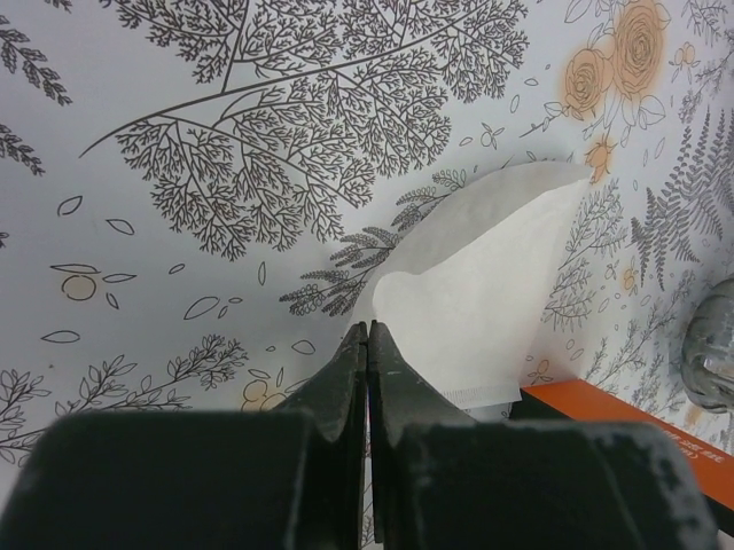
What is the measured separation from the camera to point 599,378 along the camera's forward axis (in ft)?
0.891

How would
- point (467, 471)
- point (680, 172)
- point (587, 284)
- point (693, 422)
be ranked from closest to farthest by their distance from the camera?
point (467, 471) < point (587, 284) < point (680, 172) < point (693, 422)

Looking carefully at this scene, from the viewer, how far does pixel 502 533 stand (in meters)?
0.029

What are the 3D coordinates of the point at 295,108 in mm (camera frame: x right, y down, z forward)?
(-24, -51, 136)

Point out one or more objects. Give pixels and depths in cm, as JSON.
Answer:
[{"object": "filter", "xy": [482, 292], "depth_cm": 18.6}]

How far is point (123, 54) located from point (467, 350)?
16.0 centimetres

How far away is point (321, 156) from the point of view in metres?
0.144

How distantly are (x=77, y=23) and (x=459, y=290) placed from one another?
0.143m

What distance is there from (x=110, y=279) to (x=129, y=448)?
0.105m

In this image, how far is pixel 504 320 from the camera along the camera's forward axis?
20.1cm

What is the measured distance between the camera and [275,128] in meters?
0.134

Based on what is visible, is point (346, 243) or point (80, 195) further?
point (346, 243)

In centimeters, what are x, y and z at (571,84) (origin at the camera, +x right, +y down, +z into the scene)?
(8.7, -8.4, 19.5)

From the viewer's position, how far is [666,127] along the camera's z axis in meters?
0.242

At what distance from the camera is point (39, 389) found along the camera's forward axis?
0.389ft

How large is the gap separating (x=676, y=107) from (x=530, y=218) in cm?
13.5

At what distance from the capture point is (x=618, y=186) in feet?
0.761

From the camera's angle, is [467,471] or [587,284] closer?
[467,471]
